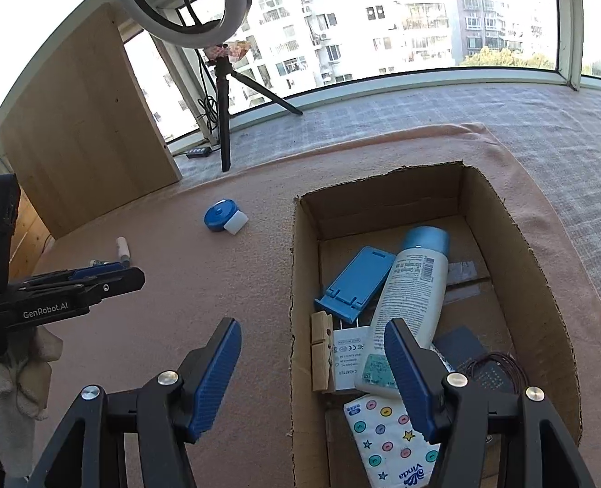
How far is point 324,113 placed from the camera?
503 millimetres

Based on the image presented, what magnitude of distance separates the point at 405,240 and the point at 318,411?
0.155 m

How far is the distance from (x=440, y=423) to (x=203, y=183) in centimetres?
46.7

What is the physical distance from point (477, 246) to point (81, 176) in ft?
2.443

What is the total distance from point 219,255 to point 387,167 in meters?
0.237

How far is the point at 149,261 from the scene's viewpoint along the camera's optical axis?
0.378 m

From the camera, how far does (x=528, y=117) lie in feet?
1.109

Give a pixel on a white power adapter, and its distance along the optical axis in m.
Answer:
(348, 358), 0.187 m

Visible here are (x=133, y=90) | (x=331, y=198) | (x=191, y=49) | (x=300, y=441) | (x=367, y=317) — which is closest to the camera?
(x=300, y=441)

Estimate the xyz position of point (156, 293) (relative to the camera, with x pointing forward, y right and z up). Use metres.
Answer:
(0.332, -0.189, -0.063)

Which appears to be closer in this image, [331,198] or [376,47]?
[331,198]

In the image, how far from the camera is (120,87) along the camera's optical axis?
38.3cm

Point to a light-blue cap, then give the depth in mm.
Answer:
(427,239), 214 mm

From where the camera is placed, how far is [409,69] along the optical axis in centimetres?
49.0

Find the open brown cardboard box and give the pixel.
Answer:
(535,253)

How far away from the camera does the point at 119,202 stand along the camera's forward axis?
54.6 cm

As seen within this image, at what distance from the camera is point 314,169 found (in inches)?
15.17

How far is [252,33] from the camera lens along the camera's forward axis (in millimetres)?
448

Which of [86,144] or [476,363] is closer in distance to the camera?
[476,363]

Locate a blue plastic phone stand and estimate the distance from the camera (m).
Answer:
(356, 285), 0.232 m

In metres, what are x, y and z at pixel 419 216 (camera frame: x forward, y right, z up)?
(0.264, 0.118, 0.028)

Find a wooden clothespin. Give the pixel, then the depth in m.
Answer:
(322,351), 0.185 m
